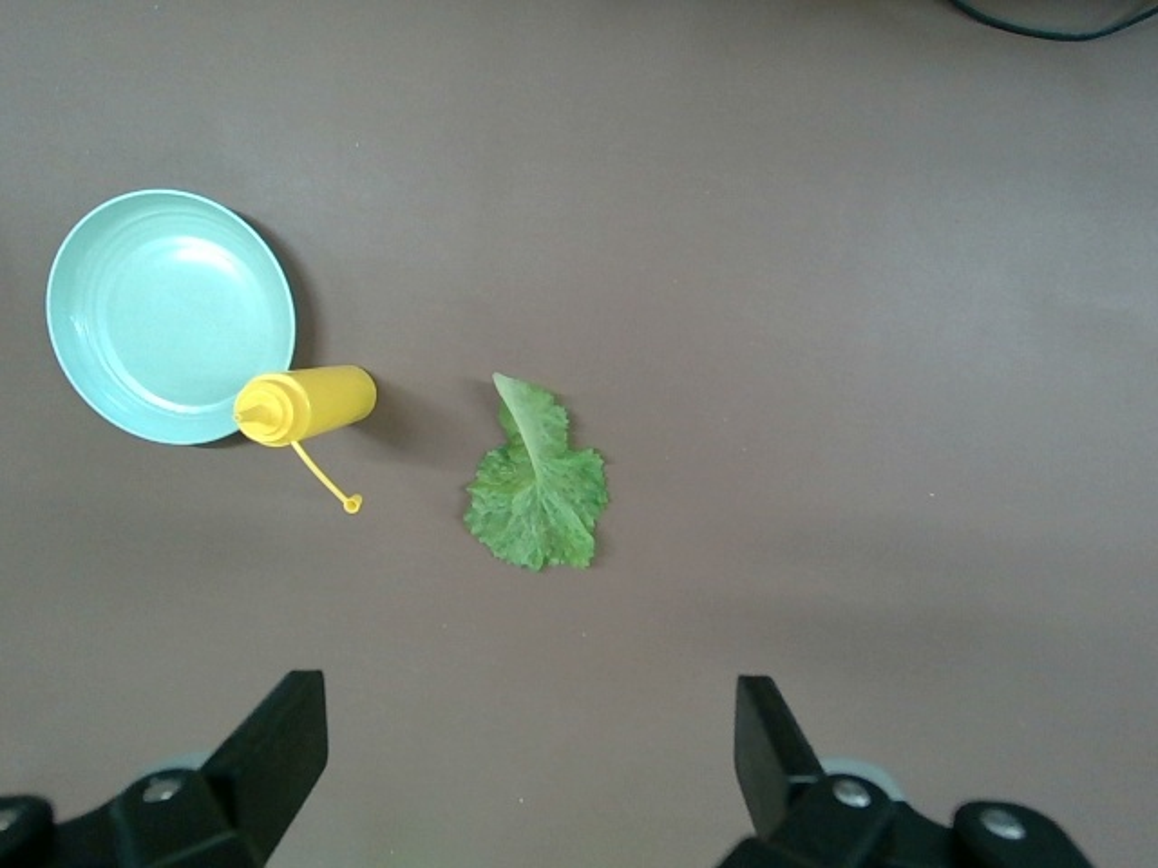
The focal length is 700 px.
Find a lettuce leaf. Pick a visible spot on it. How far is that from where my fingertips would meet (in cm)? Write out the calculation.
Where the fingertips would meet: at (537, 692), depth ≈ 16.4 cm
Lettuce leaf: at (536, 481), depth ≈ 56.6 cm
Forward = object depth - fingertip depth = 56.6 - 16.4 = 40.2 cm
Right of the fingertips ≈ -2.7 cm
Down from the fingertips ≈ -2.4 cm
Total distance = √(forward² + right² + down²) = √(40.2² + (-2.7)² + (-2.4)²) = 40.4 cm
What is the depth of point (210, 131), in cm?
55.0
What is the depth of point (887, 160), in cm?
53.9
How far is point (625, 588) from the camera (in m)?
0.598
